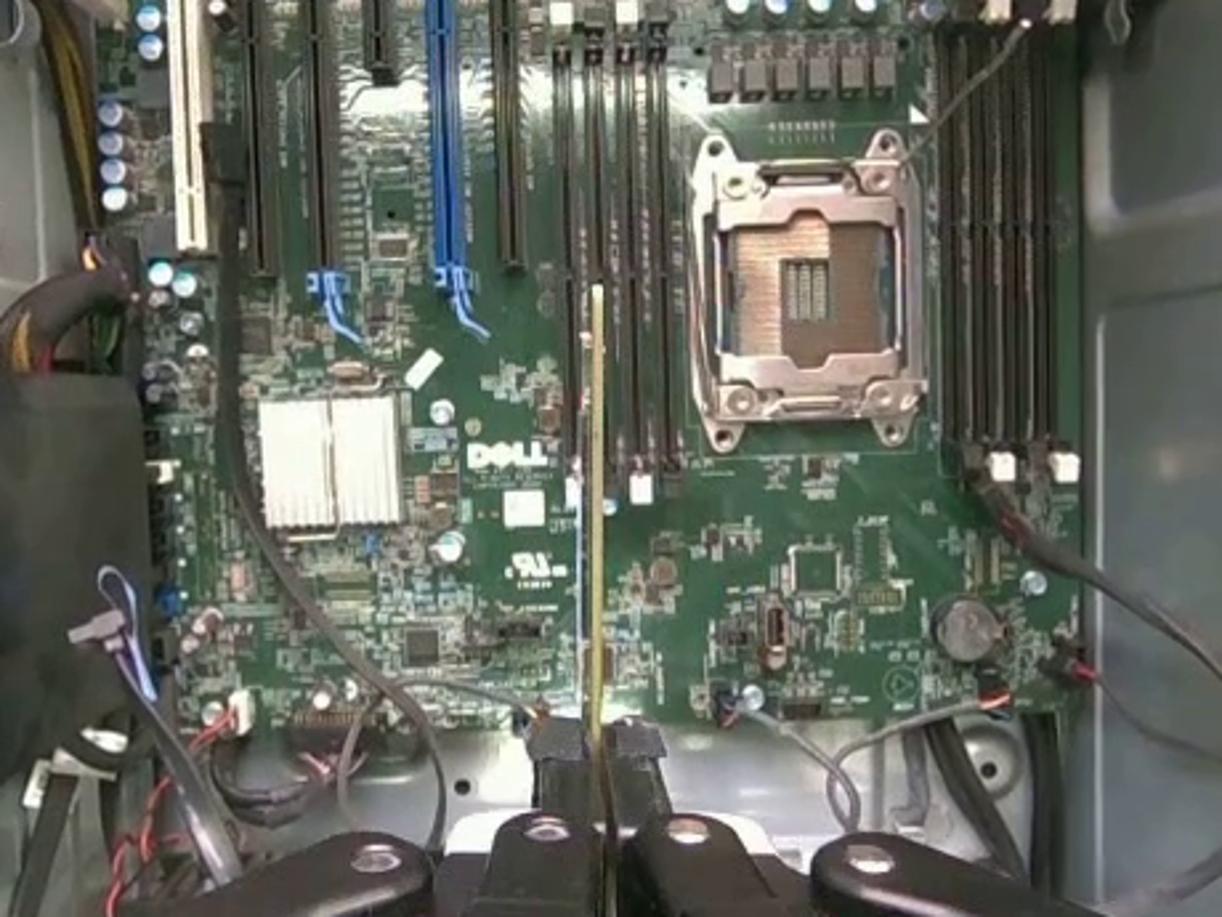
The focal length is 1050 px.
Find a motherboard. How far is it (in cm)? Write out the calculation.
Location: (686, 110)
Edges: (147, 275), (1077, 261)
Apparent size = √((1077 - 147)² + (275 - 261)²) = 930 px
True size ≈ 30.6 cm
Depth = focal length · true size / apparent size = 1050 · 30.6 / 930 = 34.5 cm
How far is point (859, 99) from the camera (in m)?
0.342
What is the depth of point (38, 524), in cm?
26.0
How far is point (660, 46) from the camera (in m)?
0.336
